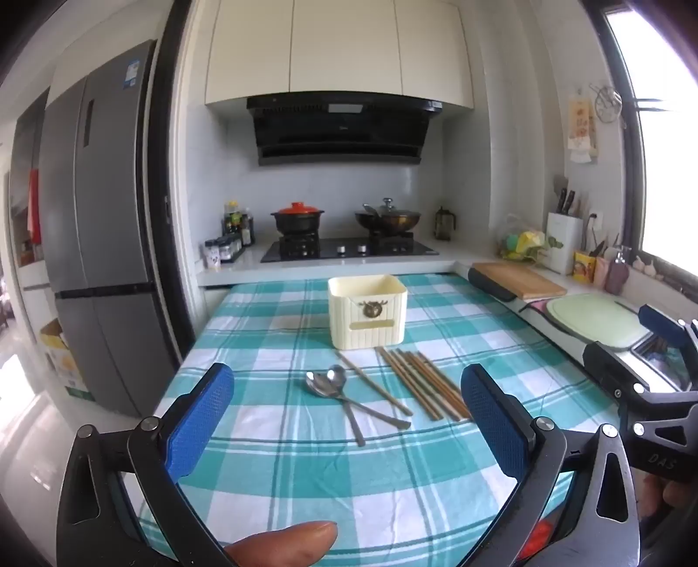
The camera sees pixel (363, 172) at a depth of 55.9 inches.
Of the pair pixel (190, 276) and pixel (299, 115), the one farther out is pixel (299, 115).
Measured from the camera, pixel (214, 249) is 37.9 inches away.
